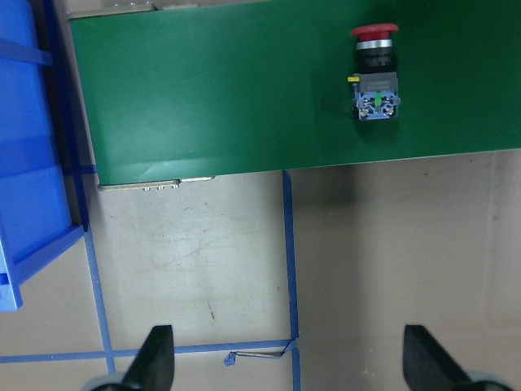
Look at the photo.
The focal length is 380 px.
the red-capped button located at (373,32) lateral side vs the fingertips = right
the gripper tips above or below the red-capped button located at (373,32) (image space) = below
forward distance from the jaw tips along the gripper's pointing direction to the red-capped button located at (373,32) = 18.8 centimetres
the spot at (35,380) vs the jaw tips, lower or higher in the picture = lower
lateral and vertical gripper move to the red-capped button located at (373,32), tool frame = right by 8.2 centimetres / up by 18.0 centimetres
